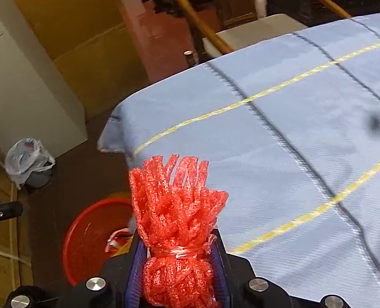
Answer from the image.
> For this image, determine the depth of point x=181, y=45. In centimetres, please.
230.4 centimetres
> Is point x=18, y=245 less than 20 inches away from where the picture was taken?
nope
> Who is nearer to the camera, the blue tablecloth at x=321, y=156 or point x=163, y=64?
the blue tablecloth at x=321, y=156
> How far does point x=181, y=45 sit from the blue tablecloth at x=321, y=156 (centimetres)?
233.3 centimetres
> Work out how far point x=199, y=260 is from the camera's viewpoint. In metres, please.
0.100 metres
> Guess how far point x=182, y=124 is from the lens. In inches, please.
11.3 inches
